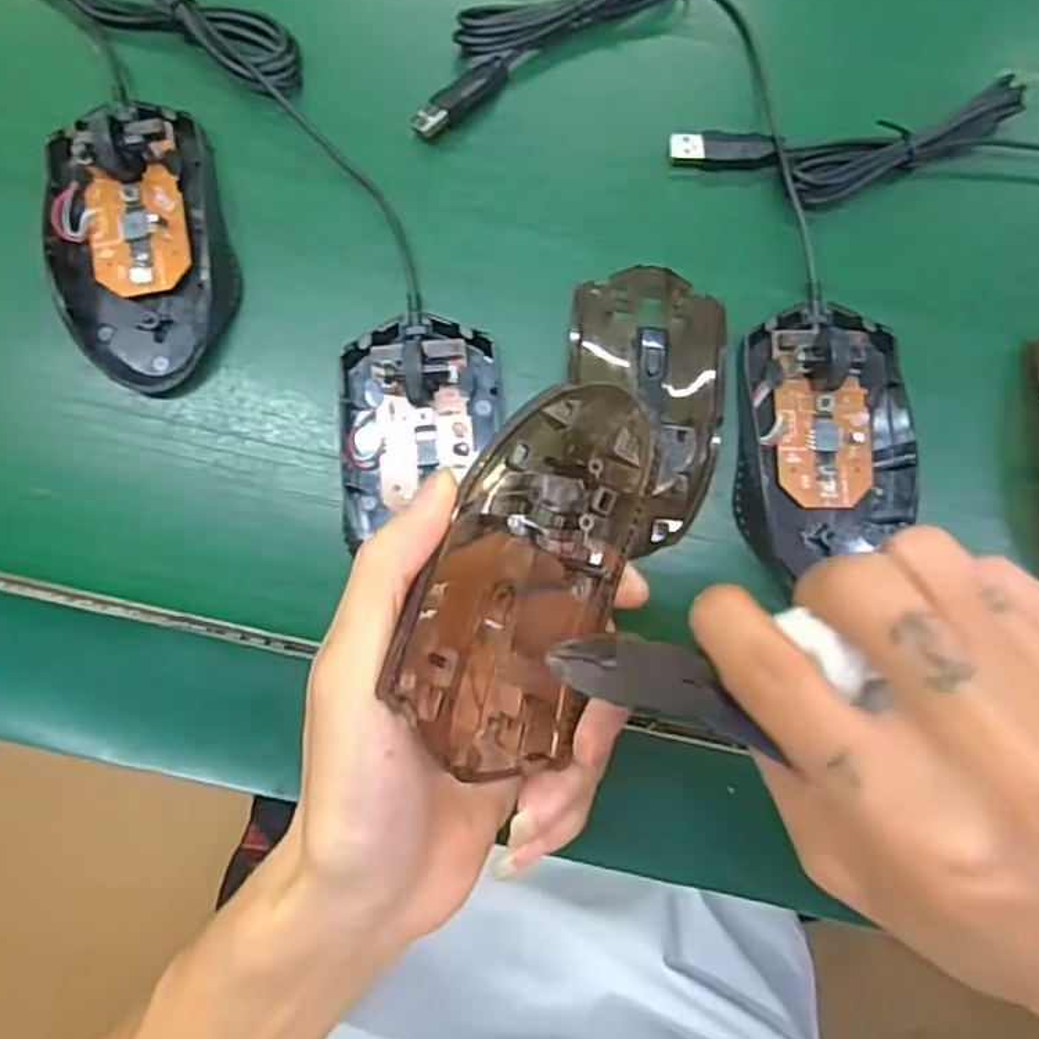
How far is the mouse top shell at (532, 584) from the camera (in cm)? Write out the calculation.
Endpoints: (585, 383), (458, 782)
Physical size: about 12.1 cm
Apparent size = sqrt((585 - 458)^2 + (782 - 383)^2) = 419 px
Focal length: about 800 px
Depth = focal length * physical size / apparent size = 800 * 12.1 / 419 = 23.1 cm
